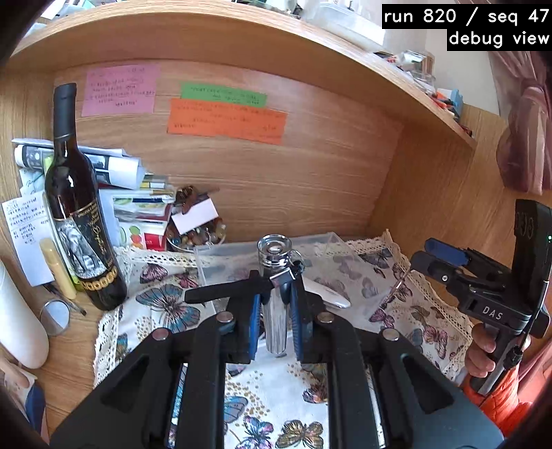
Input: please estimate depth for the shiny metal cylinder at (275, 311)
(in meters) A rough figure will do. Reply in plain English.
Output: The depth is 0.11 m.
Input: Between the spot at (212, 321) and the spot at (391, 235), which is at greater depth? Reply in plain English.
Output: It's the spot at (391, 235).
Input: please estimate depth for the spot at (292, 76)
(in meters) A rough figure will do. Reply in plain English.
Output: 0.29 m, roughly.
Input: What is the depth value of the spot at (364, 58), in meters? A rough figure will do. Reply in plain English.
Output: The spot at (364, 58) sits about 0.13 m away.
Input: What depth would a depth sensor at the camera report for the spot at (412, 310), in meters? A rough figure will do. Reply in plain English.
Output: Close to 0.33 m.
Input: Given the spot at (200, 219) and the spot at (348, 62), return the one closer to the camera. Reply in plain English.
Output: The spot at (348, 62), by the look of it.
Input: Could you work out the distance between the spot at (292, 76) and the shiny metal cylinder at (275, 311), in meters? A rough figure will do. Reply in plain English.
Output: approx 0.34 m
